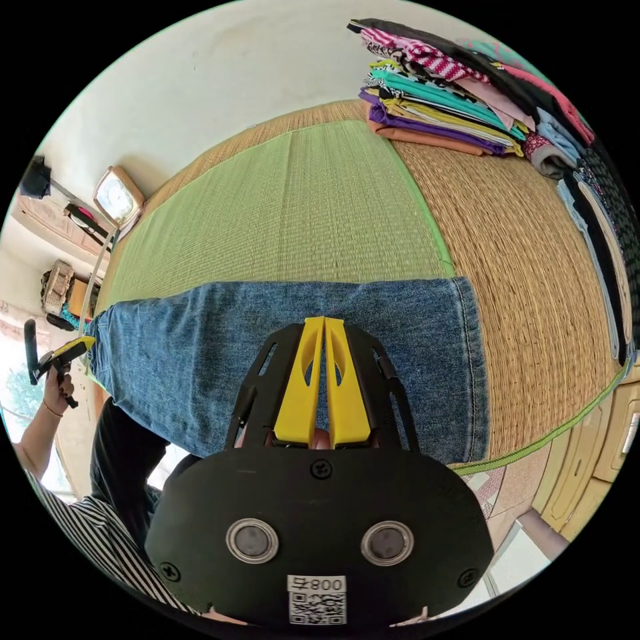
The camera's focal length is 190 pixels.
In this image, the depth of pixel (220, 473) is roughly 4.1 centimeters.
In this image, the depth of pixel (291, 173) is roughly 32.1 centimeters.
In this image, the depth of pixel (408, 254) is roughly 21.9 centimeters.
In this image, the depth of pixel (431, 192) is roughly 23.3 centimeters.
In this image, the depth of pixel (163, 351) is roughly 28.3 centimeters.
